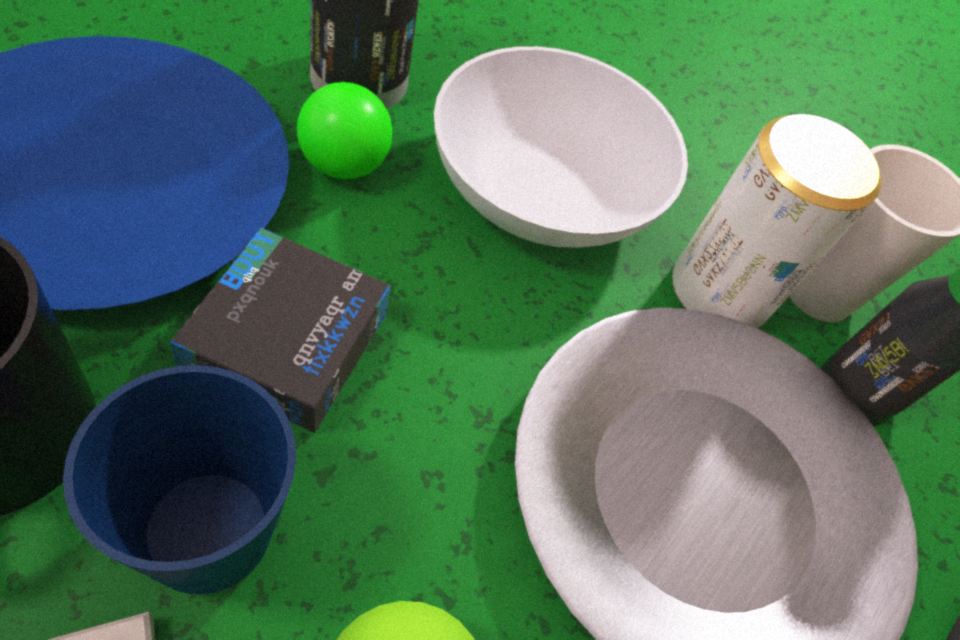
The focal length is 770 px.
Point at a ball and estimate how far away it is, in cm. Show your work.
Location: (344, 130)
Edge pixels: (344, 83), (344, 178)
Size in pixels = 178 - 83 = 95 px
Actual size ≈ 5.4 cm
Distance from the camera = focal length × actual size / size in pixels = 770 × 5.4 / 95 = 43.8 cm
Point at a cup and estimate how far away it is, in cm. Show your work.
Location: (885, 235)
Edge pixels: (844, 318), (933, 158)
Size in pixels = √((933 - 844)² + (318 - 158)²) = 183 px
Actual size ≈ 10.6 cm
Distance from the camera = focal length × actual size / size in pixels = 770 × 10.6 / 183 = 44.6 cm
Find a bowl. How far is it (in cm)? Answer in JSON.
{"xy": [558, 146], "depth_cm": 52.9}
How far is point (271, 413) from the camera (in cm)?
30.5
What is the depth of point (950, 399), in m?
0.48
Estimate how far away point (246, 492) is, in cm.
36.1
